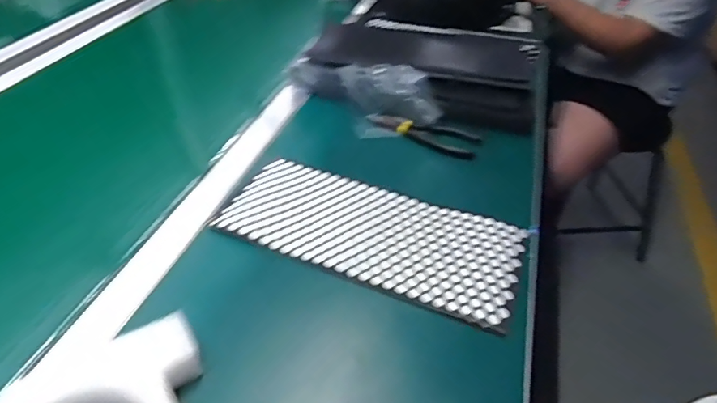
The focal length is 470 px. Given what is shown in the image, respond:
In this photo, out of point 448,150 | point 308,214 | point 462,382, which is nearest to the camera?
point 462,382

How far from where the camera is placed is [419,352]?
416 millimetres

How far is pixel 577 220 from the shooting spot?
1501 millimetres

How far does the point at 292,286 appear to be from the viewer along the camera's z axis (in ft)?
1.479

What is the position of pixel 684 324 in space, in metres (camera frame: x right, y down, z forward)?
(1.053, 0.399, 1.533)

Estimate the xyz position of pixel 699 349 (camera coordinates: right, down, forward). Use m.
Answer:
(1.094, 0.476, 1.523)

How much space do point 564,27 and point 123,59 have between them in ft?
3.130

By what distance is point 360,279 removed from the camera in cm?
46.3

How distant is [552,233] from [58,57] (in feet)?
4.537

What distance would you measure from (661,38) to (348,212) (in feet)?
2.912

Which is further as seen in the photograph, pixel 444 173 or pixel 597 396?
pixel 597 396

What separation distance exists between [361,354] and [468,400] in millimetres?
95

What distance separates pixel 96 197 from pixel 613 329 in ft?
5.161

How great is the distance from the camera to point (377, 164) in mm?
807

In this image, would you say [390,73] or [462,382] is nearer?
[462,382]

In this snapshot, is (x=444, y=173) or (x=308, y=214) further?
(x=444, y=173)

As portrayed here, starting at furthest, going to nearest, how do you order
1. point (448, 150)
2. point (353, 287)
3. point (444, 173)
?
point (444, 173) > point (448, 150) > point (353, 287)

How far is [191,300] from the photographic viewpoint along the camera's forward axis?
0.431 meters

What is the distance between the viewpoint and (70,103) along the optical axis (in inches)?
33.31

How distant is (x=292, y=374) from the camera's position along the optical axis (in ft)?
1.303

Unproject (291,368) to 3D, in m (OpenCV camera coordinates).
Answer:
(-0.056, 0.140, 0.400)

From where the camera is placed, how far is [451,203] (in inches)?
31.39

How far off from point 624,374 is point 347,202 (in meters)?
1.463
